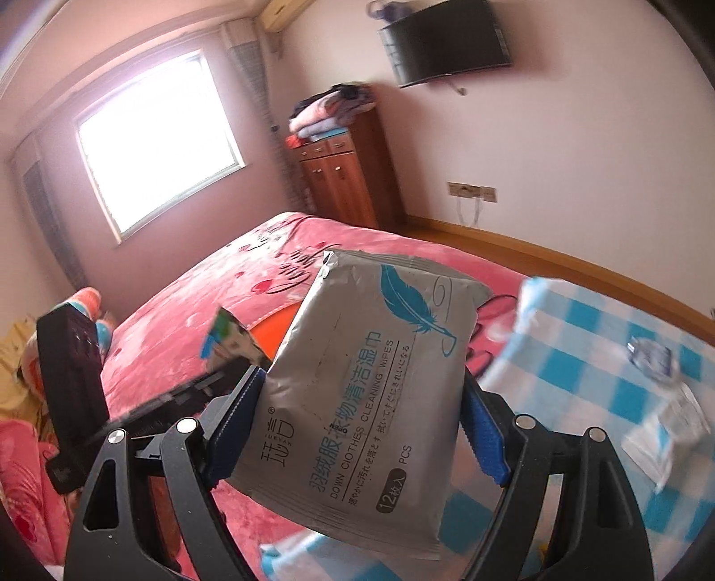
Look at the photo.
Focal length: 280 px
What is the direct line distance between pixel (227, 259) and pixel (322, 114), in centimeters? 107.7 cm.
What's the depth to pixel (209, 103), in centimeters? 184.3 cm.
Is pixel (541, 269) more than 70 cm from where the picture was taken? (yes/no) Yes.
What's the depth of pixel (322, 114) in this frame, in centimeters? 146.8 cm.
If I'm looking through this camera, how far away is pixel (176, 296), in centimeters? 118.9 cm.
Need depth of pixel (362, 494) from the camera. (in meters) 0.077 m.
